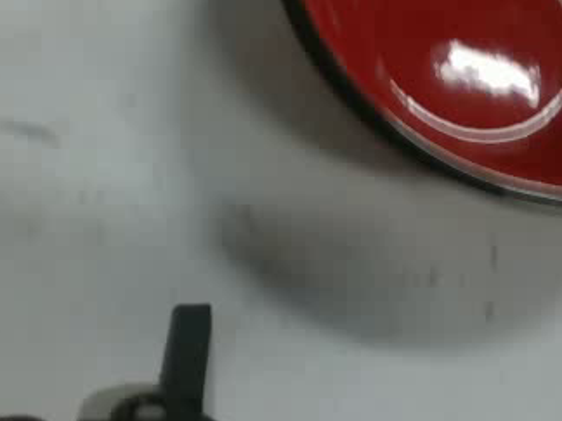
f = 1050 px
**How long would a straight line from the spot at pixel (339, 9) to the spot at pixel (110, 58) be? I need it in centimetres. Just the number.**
6.9

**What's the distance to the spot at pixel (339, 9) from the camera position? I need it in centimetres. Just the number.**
30.3

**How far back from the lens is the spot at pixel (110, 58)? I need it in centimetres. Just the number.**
30.6

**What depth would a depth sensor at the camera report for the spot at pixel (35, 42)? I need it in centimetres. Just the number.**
30.4

